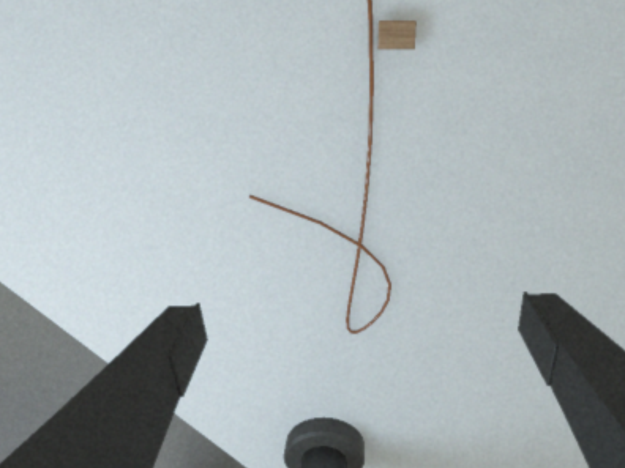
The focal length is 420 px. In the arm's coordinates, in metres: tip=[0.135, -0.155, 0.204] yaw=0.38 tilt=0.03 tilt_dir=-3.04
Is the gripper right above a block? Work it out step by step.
Block: at (396, 35)
Where the gripper would land: (361, 118)
Gap right in the picture ≈ 0.026 m
Gap up in the picture ≈ 0.062 m
Picture right, in the arm's axes = (cos(yaw), sin(yaw)) = (cos(0.38), sin(0.38)) = (0.929, 0.371)
Picture up, in the arm's axes = (-sin(yaw), cos(yaw)) = (-0.371, 0.929)
Move = gap right × picture right + gap up × picture up = 0.026 × (0.929, 0.371) + 0.062 × (-0.371, 0.929) = (0.001, 0.067) m
Goal = tip + move = (0.135, -0.155) + (0.001, 0.067) = (0.136, -0.088) m
Distance to move = √(0.001² + 0.067²) = 0.067 m
Lined up (within 0.02 m)? 0.067 ≥ 0.02, so no
